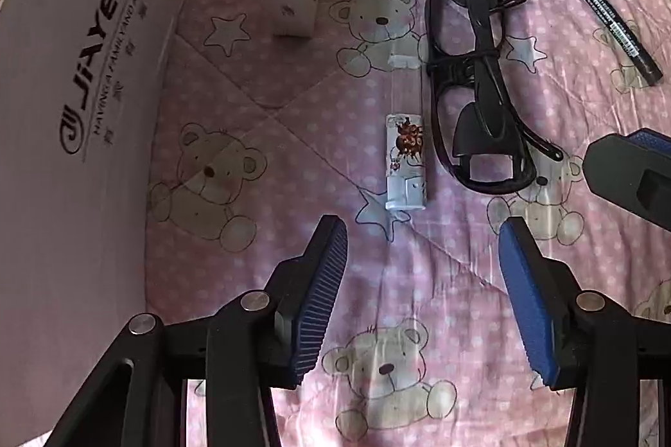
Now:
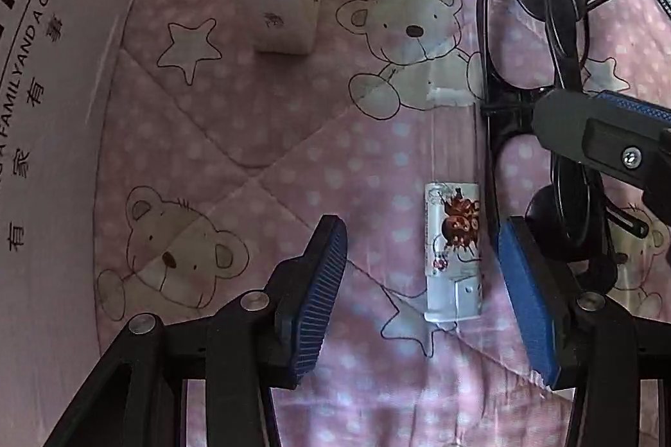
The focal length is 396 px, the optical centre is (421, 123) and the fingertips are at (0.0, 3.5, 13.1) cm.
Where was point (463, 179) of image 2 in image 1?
[411, 112]
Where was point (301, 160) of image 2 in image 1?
[304, 103]
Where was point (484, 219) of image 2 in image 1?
[430, 142]
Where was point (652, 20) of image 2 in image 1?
[573, 9]
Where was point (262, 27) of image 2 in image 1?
[281, 16]
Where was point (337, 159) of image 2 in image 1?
[329, 102]
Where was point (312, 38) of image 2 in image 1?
[312, 26]
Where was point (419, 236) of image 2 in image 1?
[382, 151]
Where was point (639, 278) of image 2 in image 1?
[559, 198]
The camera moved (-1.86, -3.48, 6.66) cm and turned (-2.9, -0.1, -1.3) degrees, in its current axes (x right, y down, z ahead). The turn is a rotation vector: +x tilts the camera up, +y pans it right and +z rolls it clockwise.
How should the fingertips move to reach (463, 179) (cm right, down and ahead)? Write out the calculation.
Same point in image 1: (411, 112)
Lens distortion: small
With the camera's turn undone = (411, 112) rotated by (2.9, 0.1, 1.3) degrees = (412, 92)
Disparity in y = 92 − 179 = -87 px
Pixels from centre = 92 − 123 = -31 px
Depth = (focal length × move down − pixels from centre × move ahead) ÷ disparity = (396 × (-3.48) − (-31) × 6.66) ÷ (-87) = (-1378.08 − (-206.46)) ÷ (-87) = -1171.62 ÷ (-87) = 13.5 cm
Right of the camera = (x − centre x) × depth ÷ focal length = (463 − 421) × 13.5 ÷ 396 = 1.4 cm
Down from the camera = (y − centre y) × depth ÷ focal length = (179 − 123) × 13.5 ÷ 396 = 1.9 cm
From the fingertips = (right, down, depth) − fingertips = (1.4, 1.9, 13.5) − (0.0, 3.5, 13.1) = (1.4, -1.6, 0.4) cm
Between the fingers? maybe
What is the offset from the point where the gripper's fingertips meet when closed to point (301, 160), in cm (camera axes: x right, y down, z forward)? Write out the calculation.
Same point in image 1: (304, 103)
Lens distortion: small
With the camera's turn undone = (304, 103) rotated by (2.9, 0.1, 1.3) degrees = (305, 80)
Disparity in y = 80 − 160 = -80 px
Pixels from centre = 80 − 123 = -43 px
Depth = (focal length × move down − pixels from centre × move ahead) ÷ disparity = (396 × (-3.48) − (-43) × 6.66) ÷ (-80) = (-1378.08 − (-286.38)) ÷ (-80) = -1091.7 ÷ (-80) = 13.6 cm
Right of the camera ≈ -4.3 cm
Down from the camera ≈ 1.3 cm
From the fingertips = (right, down, depth) − fingertips = (-4.3, 1.3, 13.6) − (0.0, 3.5, 13.1) = (-4.3, -2.2, 0.5) cm
Between the fingers? no
